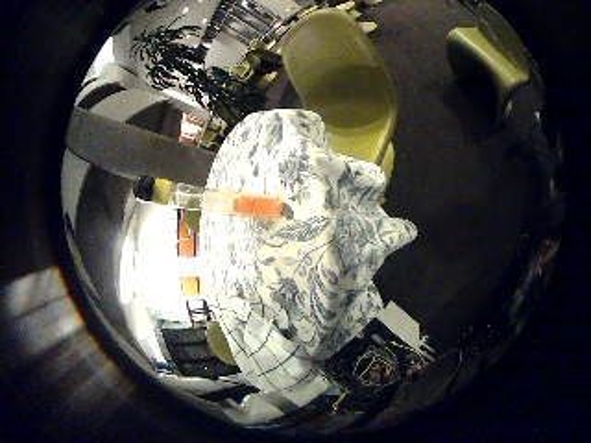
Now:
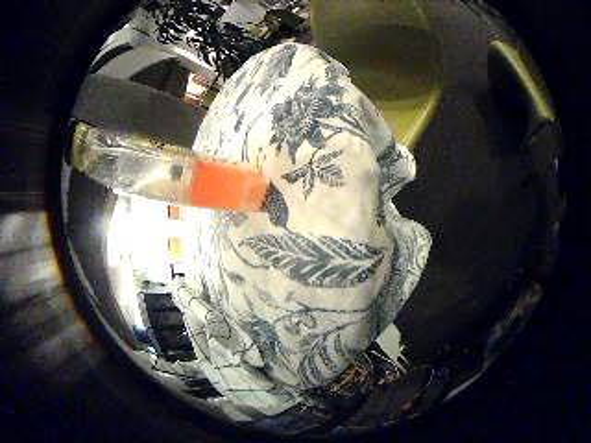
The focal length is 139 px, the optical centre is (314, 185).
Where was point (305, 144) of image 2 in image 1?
[297, 184]
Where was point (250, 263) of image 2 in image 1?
[277, 245]
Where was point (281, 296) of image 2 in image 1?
[295, 254]
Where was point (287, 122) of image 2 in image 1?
[287, 173]
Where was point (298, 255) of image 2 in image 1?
[299, 229]
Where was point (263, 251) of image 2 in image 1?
[284, 235]
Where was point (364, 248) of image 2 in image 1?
[321, 217]
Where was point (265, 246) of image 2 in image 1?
[285, 232]
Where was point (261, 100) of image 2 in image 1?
[269, 158]
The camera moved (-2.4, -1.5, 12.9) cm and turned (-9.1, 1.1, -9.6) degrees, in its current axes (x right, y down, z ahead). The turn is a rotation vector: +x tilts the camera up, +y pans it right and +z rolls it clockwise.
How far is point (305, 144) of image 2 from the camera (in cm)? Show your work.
Match in image 1: (297, 184)
Lens distortion: small
Without the rotation = (297, 184) rotated by (9.1, -1.1, 9.6) degrees = (296, 159)
Shift in y = 159 − 144 = 15 px
Pixels from centre = 159 − 185 = -26 px
Depth = (focal length × move down − pixels from centre × move ahead) / shift = (139 × (-1.5) − (-26) × 12.9) / 15 = (-208.5 − (-335.4)) / 15 = 126.9 / 15 = 8.5 cm
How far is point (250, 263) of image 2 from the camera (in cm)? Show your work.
Match in image 1: (277, 245)
Lens distortion: too large to triangulate
Depth ≈ 11.0 cm
